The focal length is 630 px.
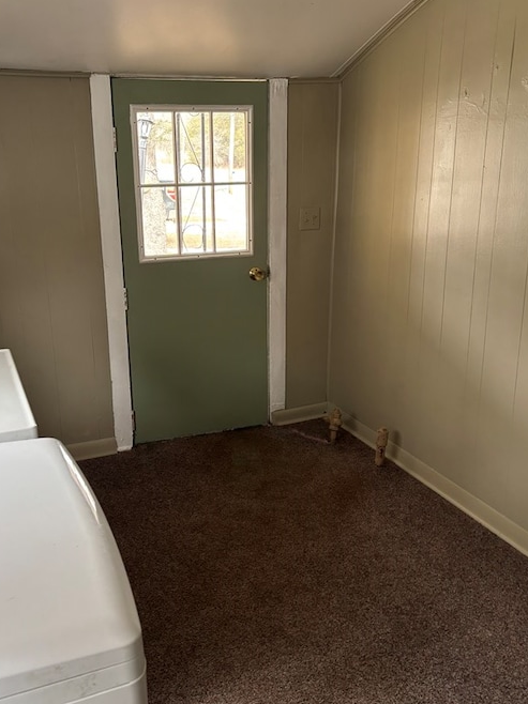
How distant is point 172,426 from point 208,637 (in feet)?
4.99

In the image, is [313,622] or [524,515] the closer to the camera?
[313,622]

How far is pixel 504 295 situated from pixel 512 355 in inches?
8.9

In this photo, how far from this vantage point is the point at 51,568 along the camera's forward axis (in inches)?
37.1

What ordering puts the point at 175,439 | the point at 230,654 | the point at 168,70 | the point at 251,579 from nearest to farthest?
the point at 230,654
the point at 251,579
the point at 168,70
the point at 175,439

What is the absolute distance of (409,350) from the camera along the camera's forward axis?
299 centimetres

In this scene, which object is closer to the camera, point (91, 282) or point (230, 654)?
point (230, 654)

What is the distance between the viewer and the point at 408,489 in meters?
2.92

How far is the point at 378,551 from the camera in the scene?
8.07ft

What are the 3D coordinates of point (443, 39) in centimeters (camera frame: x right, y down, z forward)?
(71, -125, 254)

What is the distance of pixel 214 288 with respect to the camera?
3.29m

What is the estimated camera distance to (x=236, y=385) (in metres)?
3.49

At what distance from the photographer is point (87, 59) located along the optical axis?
8.81 ft

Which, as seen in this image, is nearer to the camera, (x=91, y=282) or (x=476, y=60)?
(x=476, y=60)

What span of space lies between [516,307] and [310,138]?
58.9 inches

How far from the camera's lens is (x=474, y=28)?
2387 mm

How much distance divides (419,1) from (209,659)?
8.51ft

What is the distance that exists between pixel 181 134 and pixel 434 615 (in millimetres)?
2334

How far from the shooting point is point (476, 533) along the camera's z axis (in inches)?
101

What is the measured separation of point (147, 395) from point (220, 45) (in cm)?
171

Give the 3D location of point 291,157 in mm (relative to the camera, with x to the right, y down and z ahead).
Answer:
(143, -1008, 3277)

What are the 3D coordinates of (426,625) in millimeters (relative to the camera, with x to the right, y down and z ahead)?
(520, 877, 2061)

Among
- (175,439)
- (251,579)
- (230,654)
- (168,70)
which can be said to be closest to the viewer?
(230,654)
